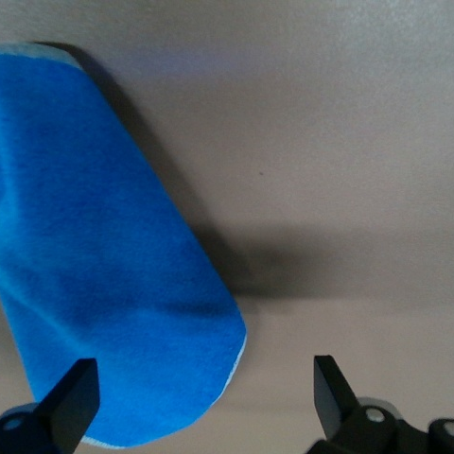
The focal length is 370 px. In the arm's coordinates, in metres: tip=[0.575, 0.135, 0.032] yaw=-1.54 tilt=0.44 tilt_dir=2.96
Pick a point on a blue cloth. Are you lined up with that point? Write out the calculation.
Blue cloth: at (43, 188)
Spot straight below the gripper: (212, 338)
Gap right in the image ≈ -0.064 m
Gap up in the image ≈ 0.076 m
Image right, in the arm's axes = (cos(yaw), sin(yaw)) = (cos(-1.54), sin(-1.54)) = (0.031, -1.000)
Image up, in the arm's axes = (-sin(yaw), cos(yaw)) = (1.000, 0.031)
Move = gap right * image right + gap up * image up = -0.064 * (0.031, -1.000) + 0.076 * (1.000, 0.031) = (0.074, 0.066) m
Target = tip + move = (0.575, 0.135) + (0.074, 0.066) = (0.649, 0.201) m
Distance to move = sqrt(0.074^2 + 0.066^2) = 0.099 m
Lined up (within 0.02 m)? 0.099 >= 0.02, so no
